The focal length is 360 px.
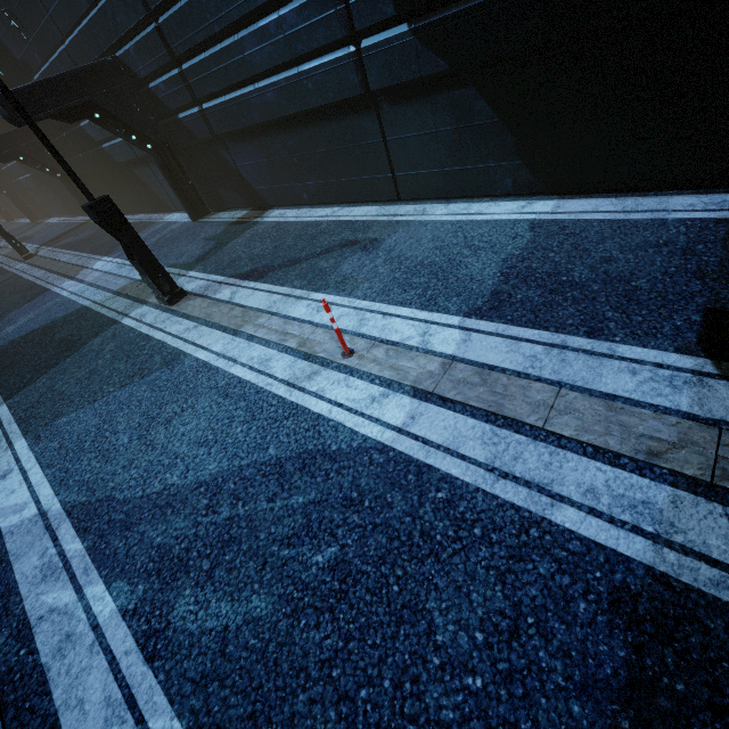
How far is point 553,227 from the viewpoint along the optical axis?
20.0 feet

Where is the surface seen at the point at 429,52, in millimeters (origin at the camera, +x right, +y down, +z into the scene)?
(1116, -5308, 6211)

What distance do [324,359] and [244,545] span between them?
2696 millimetres

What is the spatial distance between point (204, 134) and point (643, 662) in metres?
14.3

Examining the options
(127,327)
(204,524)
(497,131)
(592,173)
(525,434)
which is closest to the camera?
(525,434)

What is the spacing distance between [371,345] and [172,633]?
3.86 meters

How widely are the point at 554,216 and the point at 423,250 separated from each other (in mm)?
2284

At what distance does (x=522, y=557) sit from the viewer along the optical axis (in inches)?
114

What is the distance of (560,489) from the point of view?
3166 mm

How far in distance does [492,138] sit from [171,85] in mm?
9619

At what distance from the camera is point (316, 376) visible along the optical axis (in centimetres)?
526

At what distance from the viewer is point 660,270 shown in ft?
15.2

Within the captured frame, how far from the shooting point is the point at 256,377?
5684mm

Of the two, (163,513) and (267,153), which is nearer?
(163,513)

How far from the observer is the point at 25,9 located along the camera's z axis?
12477 mm

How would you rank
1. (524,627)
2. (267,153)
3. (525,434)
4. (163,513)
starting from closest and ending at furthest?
1. (524,627)
2. (525,434)
3. (163,513)
4. (267,153)

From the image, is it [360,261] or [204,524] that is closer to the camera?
[204,524]

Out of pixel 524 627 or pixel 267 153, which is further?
pixel 267 153

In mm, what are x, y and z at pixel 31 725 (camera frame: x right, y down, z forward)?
(-2874, 3110, 3145)

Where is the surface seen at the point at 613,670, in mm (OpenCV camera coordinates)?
(1579, 1940, 2312)

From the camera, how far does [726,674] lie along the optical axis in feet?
7.08

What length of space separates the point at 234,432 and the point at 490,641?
372 centimetres

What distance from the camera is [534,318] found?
472cm
